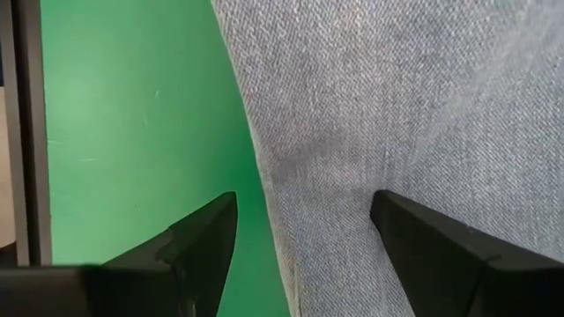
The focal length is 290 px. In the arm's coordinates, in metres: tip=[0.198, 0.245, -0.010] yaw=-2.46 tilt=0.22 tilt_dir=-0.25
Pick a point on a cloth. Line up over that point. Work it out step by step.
Cloth: pixel (402, 92)
Where the gripper would land: (309, 208)
Gap right in the picture ≈ 0.030 m
Gap up in the picture ≈ 0.043 m
Picture right, in the arm's axes = (cos(yaw), sin(yaw)) = (cos(-2.46), sin(-2.46)) = (-0.777, -0.630)
Picture up, in the arm's axes = (-sin(yaw), cos(yaw)) = (0.630, -0.777)
Move = gap right * picture right + gap up * picture up = 0.030 * (-0.777, -0.630) + 0.043 * (0.630, -0.777) = (0.004, -0.052) m
Target = tip + move = (0.198, 0.245) + (0.004, -0.052) = (0.202, 0.193) m
Length of the move = sqrt(0.004^2 + (-0.052)^2) = 0.052 m
Lined up before moving (within 0.02 m)? 0.052 >= 0.02, so no
